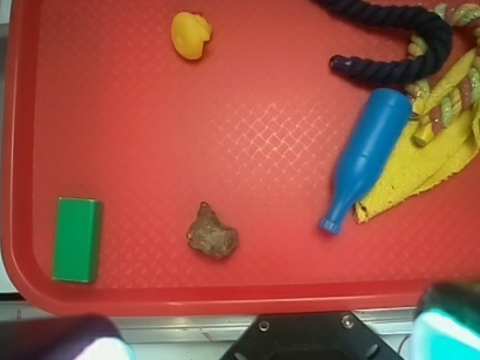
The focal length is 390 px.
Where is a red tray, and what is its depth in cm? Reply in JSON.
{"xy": [130, 127], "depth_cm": 29.7}
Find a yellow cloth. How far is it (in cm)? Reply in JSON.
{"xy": [472, 127], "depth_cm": 29.2}
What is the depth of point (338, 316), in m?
0.27
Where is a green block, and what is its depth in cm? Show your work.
Position in the image: (76, 238)
Edges: (74, 281), (80, 198)
Size in pixels = √((80 − 74)² + (281 − 198)²) = 83 px
Real size ≈ 6.1 cm
Depth = focal length × real size ÷ size in pixels = 390 × 6.1 ÷ 83 = 28.7 cm
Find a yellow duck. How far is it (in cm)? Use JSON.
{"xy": [189, 35], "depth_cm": 28.1}
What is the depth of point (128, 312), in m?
0.28
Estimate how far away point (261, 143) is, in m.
0.30
